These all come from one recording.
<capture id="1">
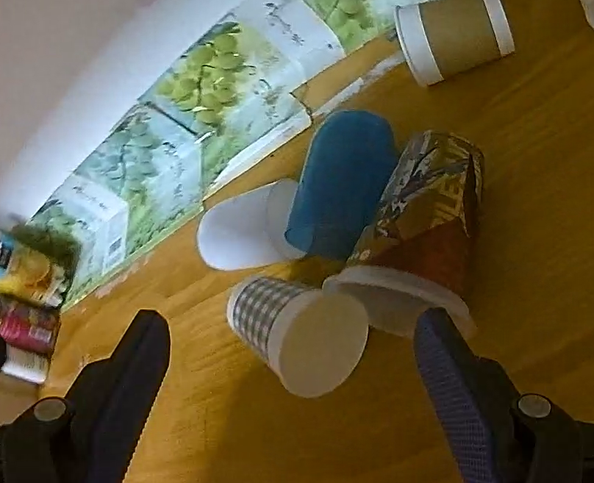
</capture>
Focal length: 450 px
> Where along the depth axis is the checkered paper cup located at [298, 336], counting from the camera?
271 mm.
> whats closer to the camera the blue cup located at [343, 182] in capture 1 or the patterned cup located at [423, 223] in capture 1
The patterned cup.
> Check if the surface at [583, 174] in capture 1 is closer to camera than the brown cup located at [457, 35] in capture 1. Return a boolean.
True
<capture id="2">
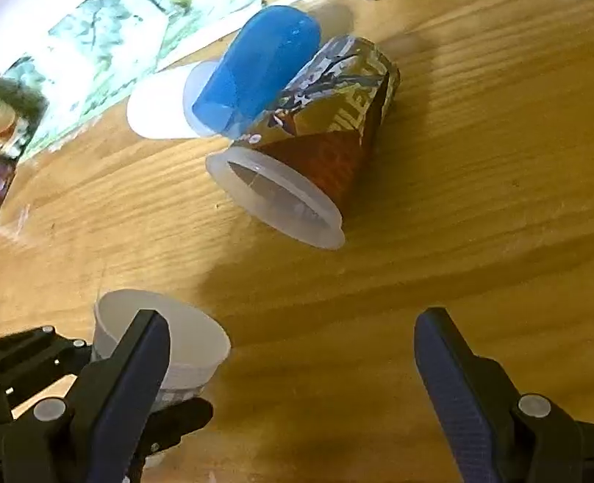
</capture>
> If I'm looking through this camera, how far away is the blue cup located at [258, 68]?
293 mm.
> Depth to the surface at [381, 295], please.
248 mm.
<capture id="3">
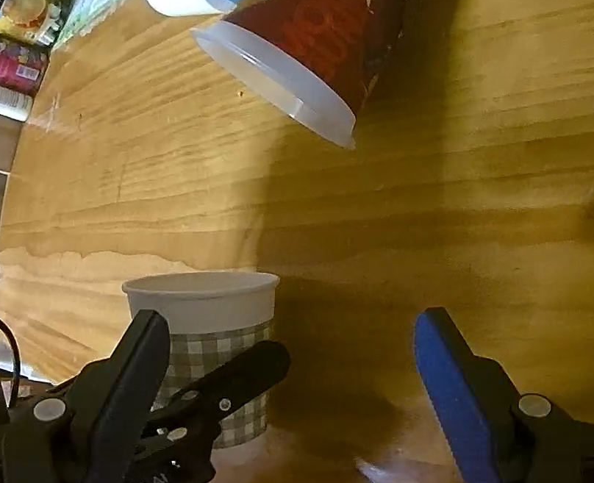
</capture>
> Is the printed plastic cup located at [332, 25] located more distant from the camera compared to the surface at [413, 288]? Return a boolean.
False
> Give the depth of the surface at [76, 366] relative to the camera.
371 mm.
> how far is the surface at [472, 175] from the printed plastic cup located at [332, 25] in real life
84 mm.
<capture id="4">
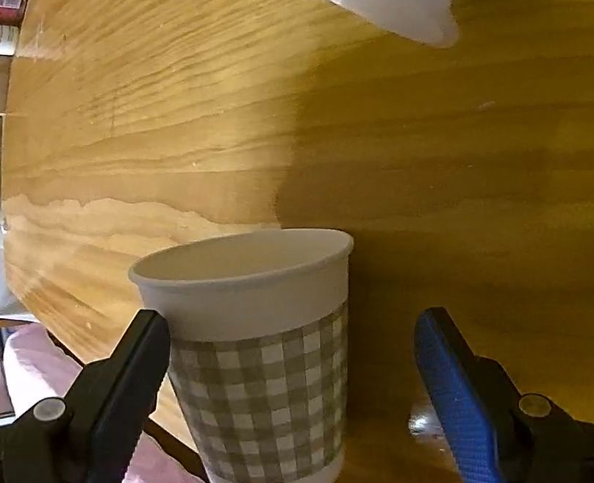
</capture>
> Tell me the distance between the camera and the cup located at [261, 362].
118 mm.
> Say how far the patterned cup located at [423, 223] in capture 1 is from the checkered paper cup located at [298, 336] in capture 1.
102 mm.
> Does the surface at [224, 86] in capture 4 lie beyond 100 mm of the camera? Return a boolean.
True
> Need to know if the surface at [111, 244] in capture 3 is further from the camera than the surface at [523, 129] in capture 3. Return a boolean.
True
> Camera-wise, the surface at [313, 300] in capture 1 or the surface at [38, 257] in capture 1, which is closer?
The surface at [313, 300] in capture 1.
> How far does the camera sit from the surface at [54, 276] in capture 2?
440 mm.
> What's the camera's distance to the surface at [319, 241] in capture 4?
152 mm.
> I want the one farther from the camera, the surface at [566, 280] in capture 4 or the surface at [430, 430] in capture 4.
The surface at [430, 430] in capture 4.
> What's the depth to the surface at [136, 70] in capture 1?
445 mm.
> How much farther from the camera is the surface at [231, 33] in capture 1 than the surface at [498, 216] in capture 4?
306 mm.
